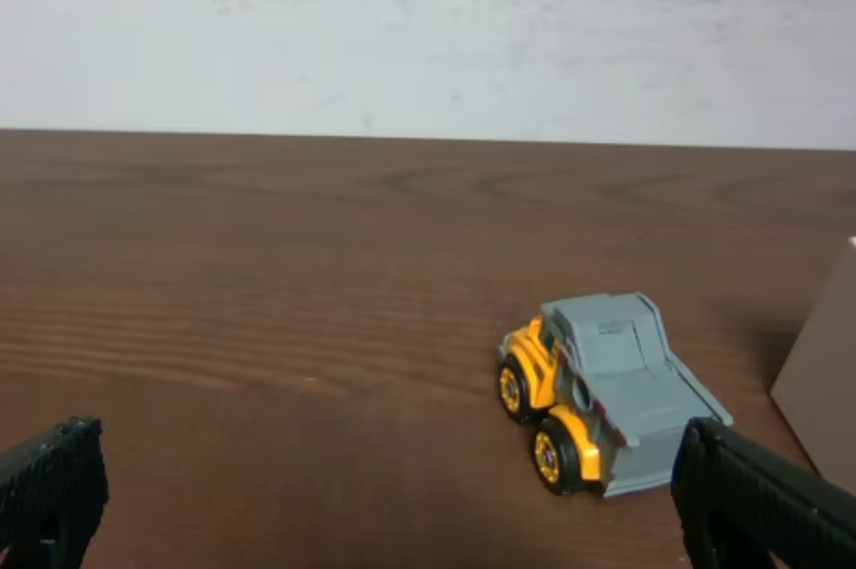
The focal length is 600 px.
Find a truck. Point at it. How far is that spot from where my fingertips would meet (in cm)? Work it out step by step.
Where the fingertips would meet: pixel (375, 450), depth ~ 9.5 cm
Truck: pixel (594, 384), depth ~ 24.7 cm
Ahead = object depth - fingertip depth = 24.7 - 9.5 = 15.2 cm
Right of the fingertips ~ 8.9 cm
Down from the fingertips ~ 2.6 cm
Distance = sqrt(ahead**2 + right**2 + down**2) = sqrt(15.2**2 + 8.9**2 + 2.6**2) = 17.8 cm
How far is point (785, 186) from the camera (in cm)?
52.3
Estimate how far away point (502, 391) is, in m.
0.316
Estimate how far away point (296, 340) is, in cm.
36.3
